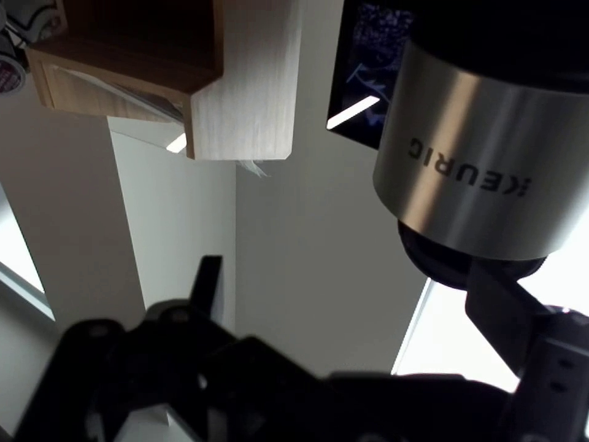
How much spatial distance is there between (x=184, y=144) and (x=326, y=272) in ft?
3.60

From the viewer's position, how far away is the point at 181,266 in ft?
4.58

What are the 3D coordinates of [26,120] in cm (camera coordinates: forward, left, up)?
(110.5, 68.7, 25.8)

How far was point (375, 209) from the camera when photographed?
1.18 meters

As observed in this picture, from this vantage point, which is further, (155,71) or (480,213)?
(155,71)

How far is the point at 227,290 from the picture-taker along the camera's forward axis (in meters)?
1.72

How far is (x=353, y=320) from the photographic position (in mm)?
1437

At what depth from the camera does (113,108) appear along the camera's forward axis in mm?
471

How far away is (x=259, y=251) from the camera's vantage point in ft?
5.09

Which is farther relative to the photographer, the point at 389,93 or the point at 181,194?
the point at 181,194

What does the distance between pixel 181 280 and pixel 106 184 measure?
1.512ft

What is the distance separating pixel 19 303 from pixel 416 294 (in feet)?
8.43

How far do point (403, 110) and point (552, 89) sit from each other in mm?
69

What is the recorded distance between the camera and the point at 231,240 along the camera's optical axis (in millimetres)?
1610

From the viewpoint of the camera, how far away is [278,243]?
1476 millimetres

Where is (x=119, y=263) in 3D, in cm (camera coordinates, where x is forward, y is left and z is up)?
(125.7, 50.4, -12.1)

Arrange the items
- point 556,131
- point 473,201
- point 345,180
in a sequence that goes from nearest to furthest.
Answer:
1. point 556,131
2. point 473,201
3. point 345,180

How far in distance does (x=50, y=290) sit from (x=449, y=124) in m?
1.78

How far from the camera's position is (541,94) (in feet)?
0.63

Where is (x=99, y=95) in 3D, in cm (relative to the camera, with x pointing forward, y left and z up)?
(44.5, 19.8, 12.8)

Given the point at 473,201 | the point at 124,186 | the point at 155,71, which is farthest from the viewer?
the point at 124,186

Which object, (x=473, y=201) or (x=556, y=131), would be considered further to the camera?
(x=473, y=201)

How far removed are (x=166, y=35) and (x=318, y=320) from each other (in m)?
1.26
